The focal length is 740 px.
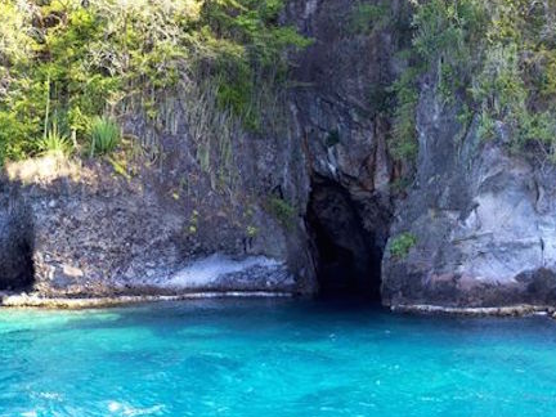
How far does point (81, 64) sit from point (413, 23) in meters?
9.23

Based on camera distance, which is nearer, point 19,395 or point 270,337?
point 19,395

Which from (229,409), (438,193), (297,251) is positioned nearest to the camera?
(229,409)

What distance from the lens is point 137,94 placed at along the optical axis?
21553 millimetres

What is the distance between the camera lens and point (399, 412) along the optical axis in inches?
423

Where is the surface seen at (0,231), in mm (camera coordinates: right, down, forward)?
(-7645, 615, 21131)

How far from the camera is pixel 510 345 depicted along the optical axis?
14688 mm

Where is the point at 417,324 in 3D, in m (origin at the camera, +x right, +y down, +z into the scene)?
(3.24, 2.70, 17.13)

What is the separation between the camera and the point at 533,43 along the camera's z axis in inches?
734

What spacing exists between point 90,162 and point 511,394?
44.5ft

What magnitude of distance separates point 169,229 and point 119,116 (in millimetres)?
3523

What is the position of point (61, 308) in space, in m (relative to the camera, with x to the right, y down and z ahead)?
(-5.45, 2.51, 19.22)

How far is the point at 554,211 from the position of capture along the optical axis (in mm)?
18389

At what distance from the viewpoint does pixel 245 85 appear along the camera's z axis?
23.3 meters

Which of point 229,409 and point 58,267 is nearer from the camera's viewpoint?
point 229,409

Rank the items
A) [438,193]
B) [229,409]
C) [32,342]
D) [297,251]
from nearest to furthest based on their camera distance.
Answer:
[229,409], [32,342], [438,193], [297,251]

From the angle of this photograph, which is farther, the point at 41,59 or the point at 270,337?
the point at 41,59

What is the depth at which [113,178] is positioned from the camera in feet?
69.2

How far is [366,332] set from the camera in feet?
54.3

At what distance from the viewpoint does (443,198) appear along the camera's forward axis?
1937cm

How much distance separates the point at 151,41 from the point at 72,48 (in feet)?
7.09

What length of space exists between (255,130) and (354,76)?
11.9 ft

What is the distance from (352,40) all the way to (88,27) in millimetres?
8150
